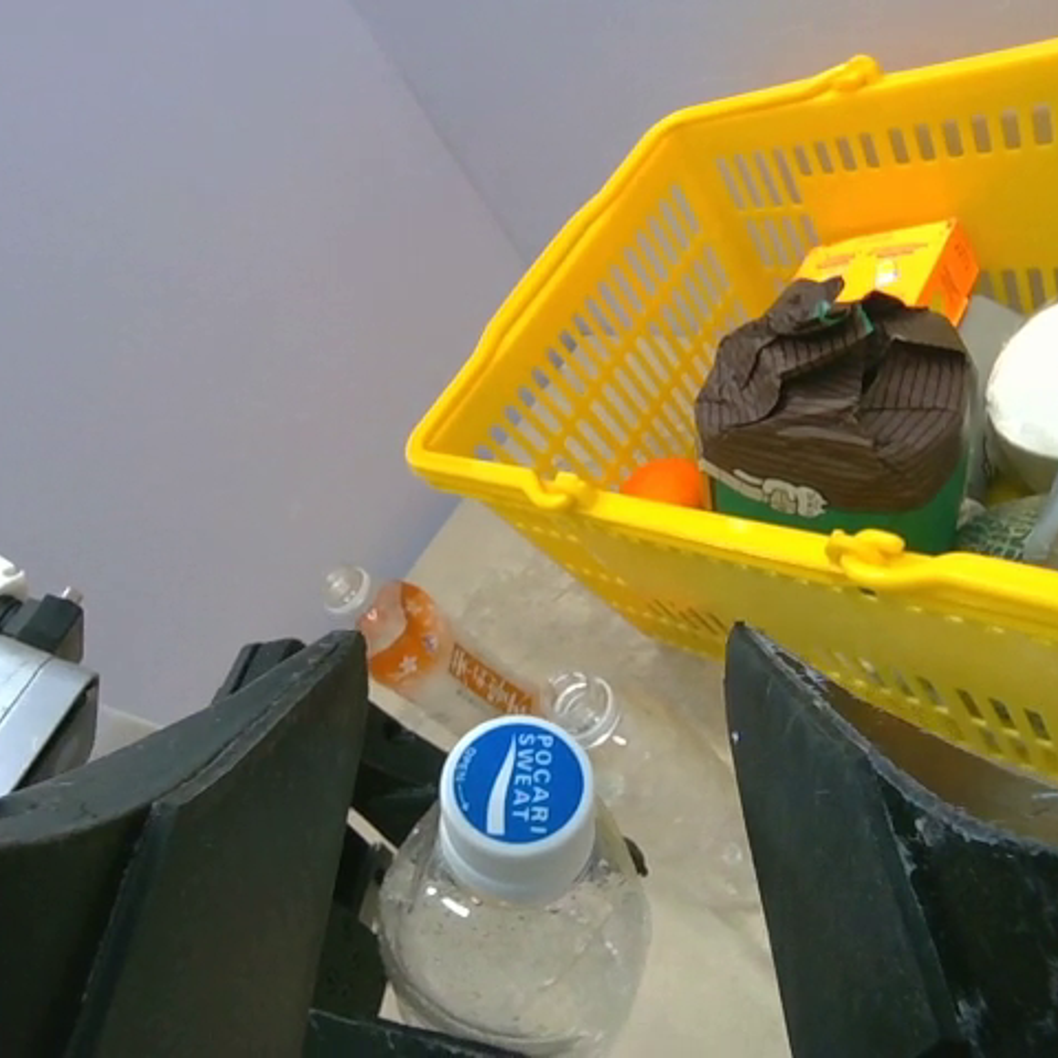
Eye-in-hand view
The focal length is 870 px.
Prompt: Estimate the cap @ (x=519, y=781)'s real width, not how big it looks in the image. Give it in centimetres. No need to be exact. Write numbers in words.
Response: Three centimetres.

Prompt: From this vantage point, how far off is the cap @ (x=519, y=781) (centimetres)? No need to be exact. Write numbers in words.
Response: Seventeen centimetres.

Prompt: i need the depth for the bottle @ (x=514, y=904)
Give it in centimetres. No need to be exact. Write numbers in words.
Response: Eighteen centimetres.

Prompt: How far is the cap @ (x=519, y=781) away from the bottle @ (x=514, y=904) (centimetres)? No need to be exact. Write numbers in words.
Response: Three centimetres.

